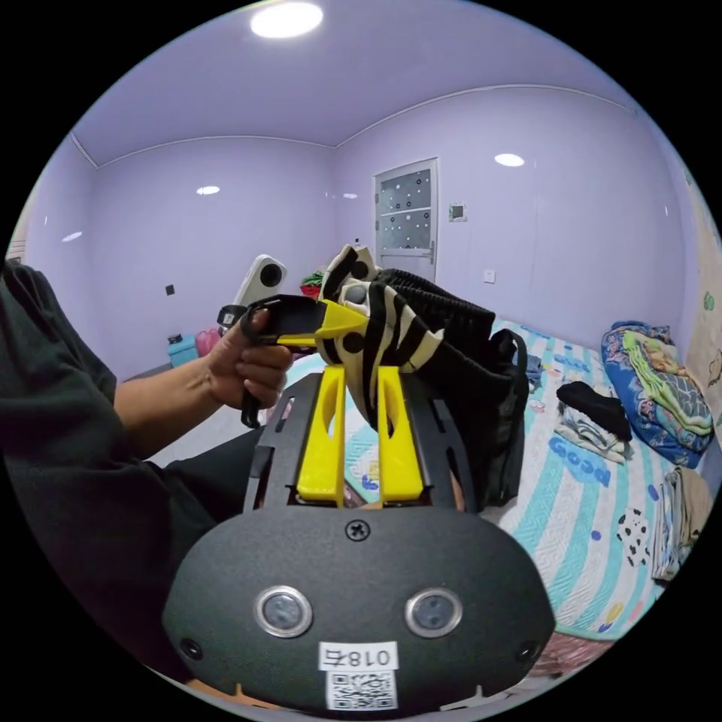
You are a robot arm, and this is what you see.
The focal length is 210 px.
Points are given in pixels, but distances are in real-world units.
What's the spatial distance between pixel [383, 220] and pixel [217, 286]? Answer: About 2.28 m.
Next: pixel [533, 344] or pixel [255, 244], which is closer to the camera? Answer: Looks like pixel [533, 344].
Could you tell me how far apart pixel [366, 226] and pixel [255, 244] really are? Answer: Somewhere around 1.52 m.
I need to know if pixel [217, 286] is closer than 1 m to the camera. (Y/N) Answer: N
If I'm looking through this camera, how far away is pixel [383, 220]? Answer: Looks like 2.25 m.
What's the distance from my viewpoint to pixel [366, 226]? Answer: The camera is 2.48 m from pixel [366, 226].
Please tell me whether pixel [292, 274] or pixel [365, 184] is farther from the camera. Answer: Pixel [292, 274].
